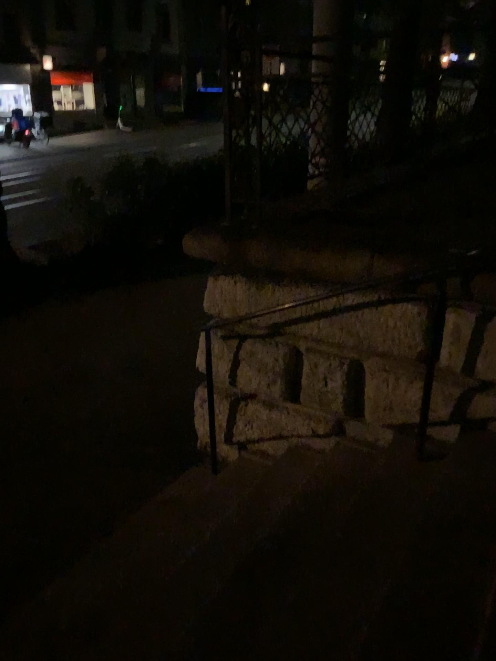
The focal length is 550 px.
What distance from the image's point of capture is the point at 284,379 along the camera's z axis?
3371mm

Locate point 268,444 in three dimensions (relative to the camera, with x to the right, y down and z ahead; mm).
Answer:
(141, 785, 3561)

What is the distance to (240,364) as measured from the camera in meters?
3.49

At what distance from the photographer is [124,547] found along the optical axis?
9.79ft

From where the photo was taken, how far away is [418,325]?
2.82 meters

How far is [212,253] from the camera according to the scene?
328 centimetres

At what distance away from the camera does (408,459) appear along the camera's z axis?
2.88 m

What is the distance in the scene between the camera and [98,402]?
446cm

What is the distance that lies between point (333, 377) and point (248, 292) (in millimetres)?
717

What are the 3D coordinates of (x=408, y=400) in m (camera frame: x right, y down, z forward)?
(0.88, 0.42, 2.99)

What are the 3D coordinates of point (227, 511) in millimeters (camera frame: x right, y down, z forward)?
(-106, 1021, 2977)

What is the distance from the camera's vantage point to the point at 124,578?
106 inches

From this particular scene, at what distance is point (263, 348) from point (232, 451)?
2.78 feet

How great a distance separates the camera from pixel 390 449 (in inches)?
119
